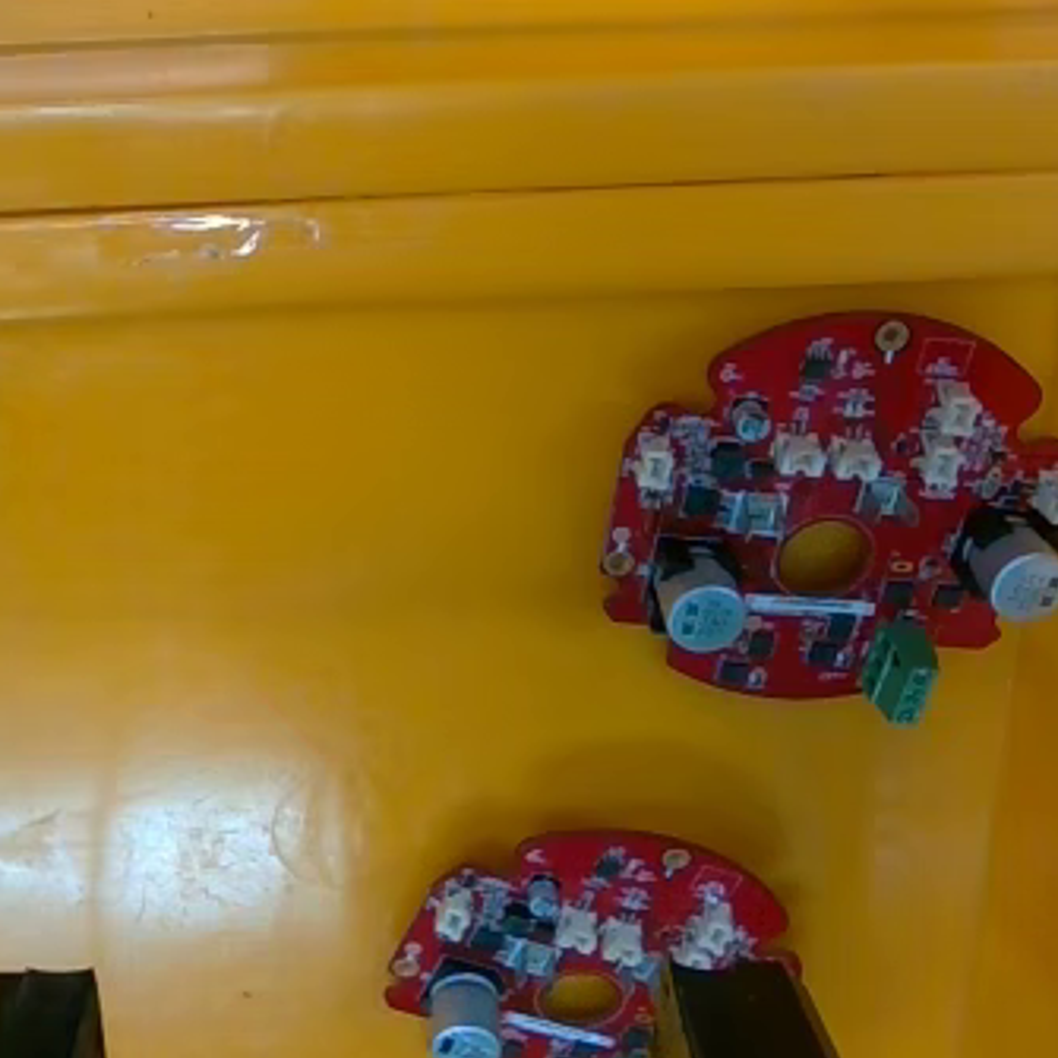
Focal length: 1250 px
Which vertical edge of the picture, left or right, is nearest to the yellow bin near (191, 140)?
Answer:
Left.
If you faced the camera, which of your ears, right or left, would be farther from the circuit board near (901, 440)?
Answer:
Right.
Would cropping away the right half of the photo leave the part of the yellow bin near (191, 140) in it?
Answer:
Yes.
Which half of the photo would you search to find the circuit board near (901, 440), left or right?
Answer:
Right.
